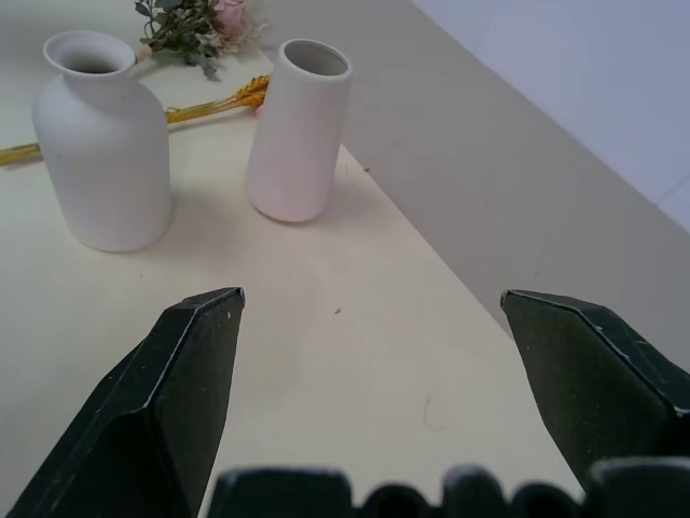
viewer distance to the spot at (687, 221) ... 22.3 in.
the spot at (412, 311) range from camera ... 15.1 in.
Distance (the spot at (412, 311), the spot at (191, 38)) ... 16.1 in.
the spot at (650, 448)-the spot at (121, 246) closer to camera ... The spot at (650, 448).
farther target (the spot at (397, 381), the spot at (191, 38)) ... The spot at (191, 38).
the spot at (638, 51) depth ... 21.7 in.
